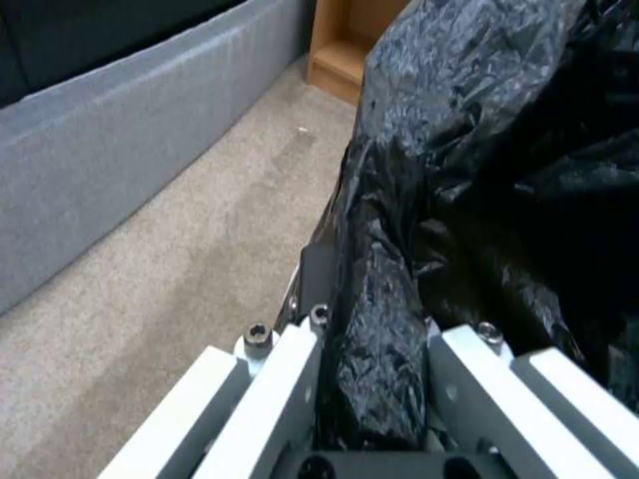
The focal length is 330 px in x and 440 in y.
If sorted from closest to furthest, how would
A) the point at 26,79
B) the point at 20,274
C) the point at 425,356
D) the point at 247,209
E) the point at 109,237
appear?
the point at 425,356 < the point at 26,79 < the point at 20,274 < the point at 109,237 < the point at 247,209

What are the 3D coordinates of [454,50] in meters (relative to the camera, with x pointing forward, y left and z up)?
(0.131, -0.055, 0.058)

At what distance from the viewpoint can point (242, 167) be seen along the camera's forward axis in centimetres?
68.4

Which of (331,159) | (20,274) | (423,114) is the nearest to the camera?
(423,114)

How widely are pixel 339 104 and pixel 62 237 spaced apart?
707mm

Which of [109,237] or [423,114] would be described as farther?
[109,237]

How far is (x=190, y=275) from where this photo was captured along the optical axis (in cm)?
51.5

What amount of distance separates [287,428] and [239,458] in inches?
0.60

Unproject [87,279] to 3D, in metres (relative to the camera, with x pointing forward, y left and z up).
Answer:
(0.472, 0.340, -0.045)

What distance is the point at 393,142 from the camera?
0.122 m

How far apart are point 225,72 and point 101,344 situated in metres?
0.443

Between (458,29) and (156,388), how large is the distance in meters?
0.439

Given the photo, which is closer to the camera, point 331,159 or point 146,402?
point 146,402

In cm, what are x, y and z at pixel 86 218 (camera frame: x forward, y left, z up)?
(47.0, 34.0, 2.3)

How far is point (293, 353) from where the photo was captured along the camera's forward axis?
84 millimetres

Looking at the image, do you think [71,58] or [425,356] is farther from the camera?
[71,58]

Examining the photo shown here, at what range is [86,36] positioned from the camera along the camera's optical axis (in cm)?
41.2

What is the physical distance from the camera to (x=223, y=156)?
0.689m

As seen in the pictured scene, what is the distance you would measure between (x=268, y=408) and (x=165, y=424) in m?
0.021

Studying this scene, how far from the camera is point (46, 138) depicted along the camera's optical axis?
386 mm

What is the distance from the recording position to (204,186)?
2.065 ft

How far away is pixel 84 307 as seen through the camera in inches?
17.70

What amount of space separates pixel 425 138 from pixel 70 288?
52.5cm
